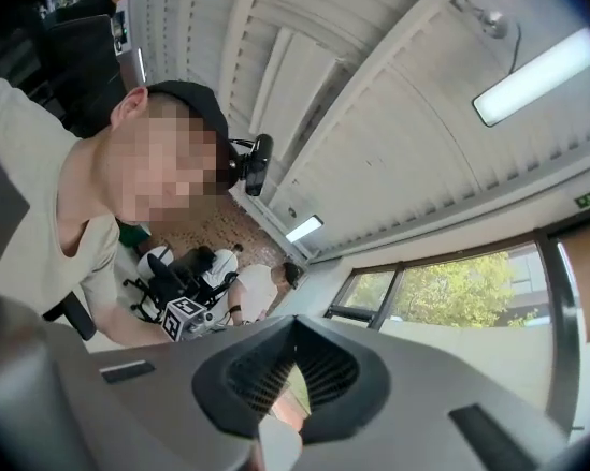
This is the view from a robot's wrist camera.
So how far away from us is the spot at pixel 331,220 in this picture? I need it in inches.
Maybe 110.0 in.
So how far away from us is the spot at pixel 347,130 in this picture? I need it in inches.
Maybe 61.2 in.
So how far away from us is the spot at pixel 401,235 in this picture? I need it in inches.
Maybe 71.6 in.
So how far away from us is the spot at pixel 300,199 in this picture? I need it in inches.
Maybe 115.7 in.
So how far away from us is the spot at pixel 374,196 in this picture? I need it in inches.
Maybe 75.9 in.
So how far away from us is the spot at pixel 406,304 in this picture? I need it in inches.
Maybe 58.5 in.
